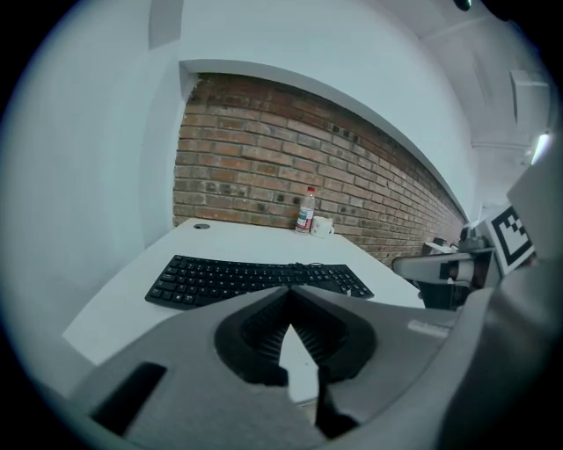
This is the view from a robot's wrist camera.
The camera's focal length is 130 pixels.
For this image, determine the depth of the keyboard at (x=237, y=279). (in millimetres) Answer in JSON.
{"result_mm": 229}

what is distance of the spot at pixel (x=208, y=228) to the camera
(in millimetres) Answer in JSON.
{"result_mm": 468}

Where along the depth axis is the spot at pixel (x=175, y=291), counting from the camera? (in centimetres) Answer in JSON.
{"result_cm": 16.5}

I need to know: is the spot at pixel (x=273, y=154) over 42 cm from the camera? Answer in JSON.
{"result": true}

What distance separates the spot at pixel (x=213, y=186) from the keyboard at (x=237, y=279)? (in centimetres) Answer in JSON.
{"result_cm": 45.3}

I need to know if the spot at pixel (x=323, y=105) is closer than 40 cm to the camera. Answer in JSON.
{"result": false}

